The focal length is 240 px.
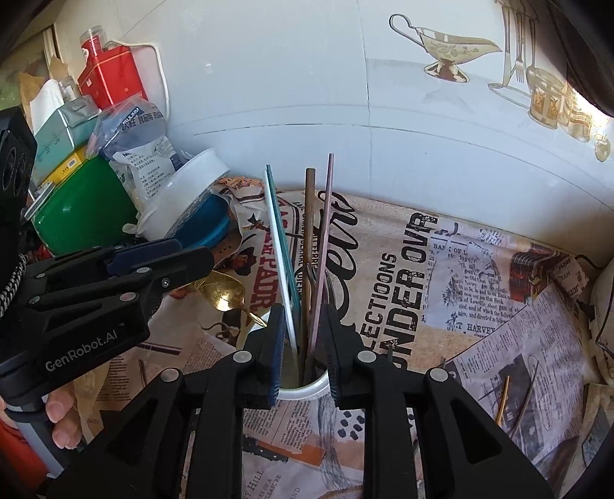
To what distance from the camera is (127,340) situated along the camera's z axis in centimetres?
6.2

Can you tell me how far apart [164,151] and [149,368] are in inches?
13.99

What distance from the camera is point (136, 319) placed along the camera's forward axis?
0.213ft

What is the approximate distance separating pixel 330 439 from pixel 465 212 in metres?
0.359

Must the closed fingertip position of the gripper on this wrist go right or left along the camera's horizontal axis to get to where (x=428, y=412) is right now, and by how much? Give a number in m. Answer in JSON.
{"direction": "right", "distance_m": 0.040}

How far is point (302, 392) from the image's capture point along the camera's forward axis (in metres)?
0.163

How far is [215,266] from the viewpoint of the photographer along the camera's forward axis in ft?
1.154

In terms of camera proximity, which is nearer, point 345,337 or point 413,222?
point 345,337

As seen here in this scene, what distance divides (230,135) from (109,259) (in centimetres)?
32.3

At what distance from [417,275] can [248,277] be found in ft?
0.829

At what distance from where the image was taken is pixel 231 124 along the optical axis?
13.53 inches

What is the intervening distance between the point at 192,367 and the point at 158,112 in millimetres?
430

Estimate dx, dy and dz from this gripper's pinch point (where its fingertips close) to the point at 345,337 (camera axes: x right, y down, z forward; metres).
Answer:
(0.017, -0.003, -0.040)

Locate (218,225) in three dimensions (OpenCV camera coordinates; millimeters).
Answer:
(-133, -47, 369)

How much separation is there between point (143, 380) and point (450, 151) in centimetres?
54.4

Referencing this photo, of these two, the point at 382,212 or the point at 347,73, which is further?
the point at 382,212

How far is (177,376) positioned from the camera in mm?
65

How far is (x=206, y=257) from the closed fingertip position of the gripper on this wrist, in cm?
6.6

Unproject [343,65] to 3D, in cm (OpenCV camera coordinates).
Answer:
(5.2, -22.8, 21.6)

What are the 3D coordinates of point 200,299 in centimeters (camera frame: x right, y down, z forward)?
(-15.7, 7.2, 34.8)

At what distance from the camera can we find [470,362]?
216 mm

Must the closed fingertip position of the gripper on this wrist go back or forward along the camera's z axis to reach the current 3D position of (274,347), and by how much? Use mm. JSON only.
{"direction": "back", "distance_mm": 44}

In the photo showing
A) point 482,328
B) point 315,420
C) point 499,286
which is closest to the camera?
point 315,420

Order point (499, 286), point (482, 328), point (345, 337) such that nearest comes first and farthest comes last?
point (345, 337) → point (482, 328) → point (499, 286)

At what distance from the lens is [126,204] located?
1.135ft

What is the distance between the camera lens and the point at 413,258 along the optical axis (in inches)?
13.01

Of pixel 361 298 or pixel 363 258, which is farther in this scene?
pixel 363 258
